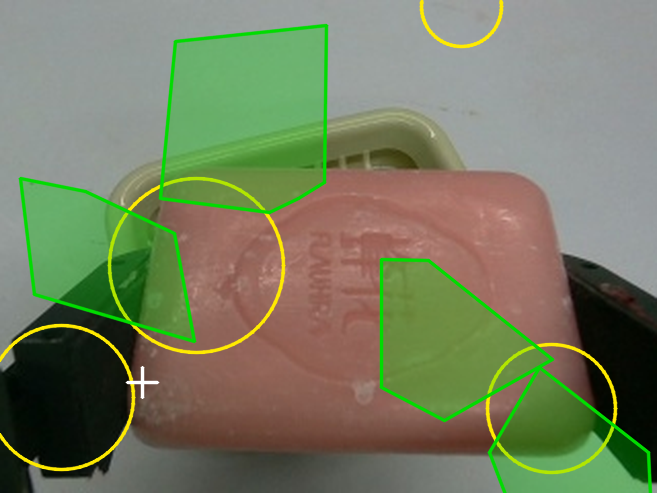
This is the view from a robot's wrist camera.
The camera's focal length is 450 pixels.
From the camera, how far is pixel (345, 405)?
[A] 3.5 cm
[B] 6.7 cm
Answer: B
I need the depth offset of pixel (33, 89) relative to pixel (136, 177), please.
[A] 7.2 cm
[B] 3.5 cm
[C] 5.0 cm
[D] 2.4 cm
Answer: C
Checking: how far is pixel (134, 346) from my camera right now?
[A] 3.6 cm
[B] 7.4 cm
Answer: B
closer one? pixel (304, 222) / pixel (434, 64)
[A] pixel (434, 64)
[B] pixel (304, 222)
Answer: B
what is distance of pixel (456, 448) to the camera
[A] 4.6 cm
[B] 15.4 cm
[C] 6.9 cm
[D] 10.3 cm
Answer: C
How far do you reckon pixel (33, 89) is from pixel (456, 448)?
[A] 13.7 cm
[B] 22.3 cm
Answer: B
